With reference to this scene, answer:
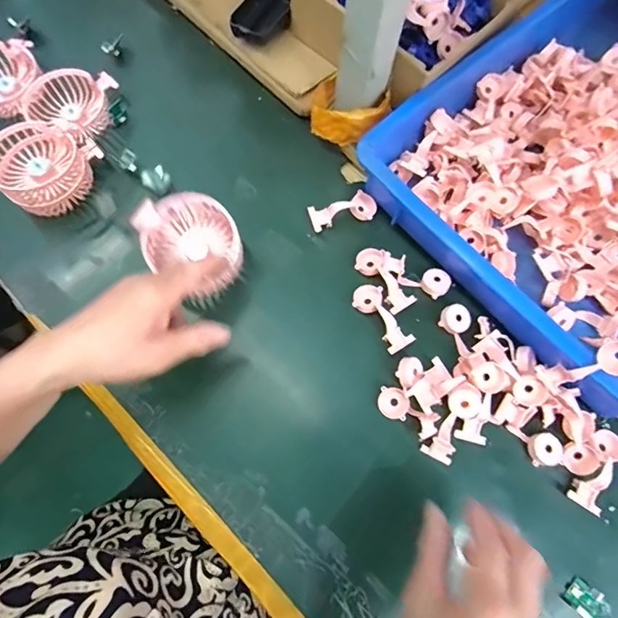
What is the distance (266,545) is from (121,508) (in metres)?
0.208

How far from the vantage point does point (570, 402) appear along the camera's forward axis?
38.8 centimetres

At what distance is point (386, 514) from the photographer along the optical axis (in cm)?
40.5

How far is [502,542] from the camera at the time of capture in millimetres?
281

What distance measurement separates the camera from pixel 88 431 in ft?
3.453

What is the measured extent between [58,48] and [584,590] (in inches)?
34.82

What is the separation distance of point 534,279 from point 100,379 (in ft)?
1.375

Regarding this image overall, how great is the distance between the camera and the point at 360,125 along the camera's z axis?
1.437 ft

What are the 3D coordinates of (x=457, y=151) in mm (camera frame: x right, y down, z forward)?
(157, -166, 439)

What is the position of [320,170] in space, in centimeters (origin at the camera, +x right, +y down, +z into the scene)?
(1.4, -16.0, 48.0)

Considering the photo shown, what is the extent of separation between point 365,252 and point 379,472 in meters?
0.225

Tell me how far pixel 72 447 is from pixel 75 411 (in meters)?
0.086

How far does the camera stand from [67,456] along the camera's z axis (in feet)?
3.387

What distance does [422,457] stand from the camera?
0.407 meters

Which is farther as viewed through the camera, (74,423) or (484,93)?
(74,423)

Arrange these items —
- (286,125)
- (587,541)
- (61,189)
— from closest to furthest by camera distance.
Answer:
(587,541)
(61,189)
(286,125)

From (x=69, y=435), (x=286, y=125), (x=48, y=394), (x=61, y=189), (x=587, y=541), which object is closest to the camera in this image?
(x=48, y=394)

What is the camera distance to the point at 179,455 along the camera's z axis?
0.393 metres

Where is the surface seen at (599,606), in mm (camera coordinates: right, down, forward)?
(244, 249, 349)

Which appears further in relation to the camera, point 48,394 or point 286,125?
point 286,125

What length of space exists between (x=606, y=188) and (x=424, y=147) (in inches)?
6.77

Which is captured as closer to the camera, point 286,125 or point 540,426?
point 540,426

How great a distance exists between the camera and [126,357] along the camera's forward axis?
1.003 feet
